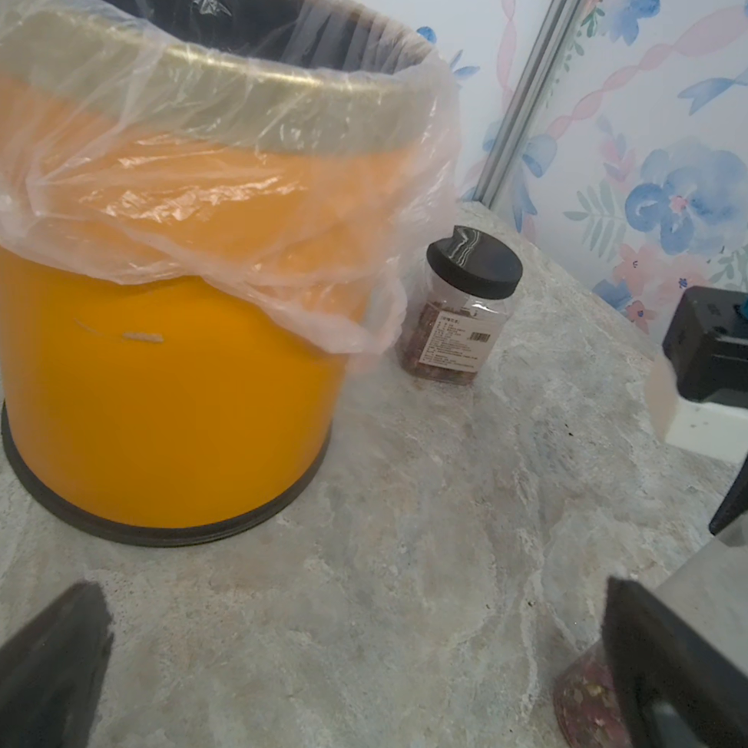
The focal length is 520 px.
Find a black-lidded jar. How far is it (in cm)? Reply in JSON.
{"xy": [468, 286], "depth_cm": 43.1}
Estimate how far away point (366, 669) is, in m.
0.29
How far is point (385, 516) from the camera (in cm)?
36.7
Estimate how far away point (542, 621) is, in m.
0.34
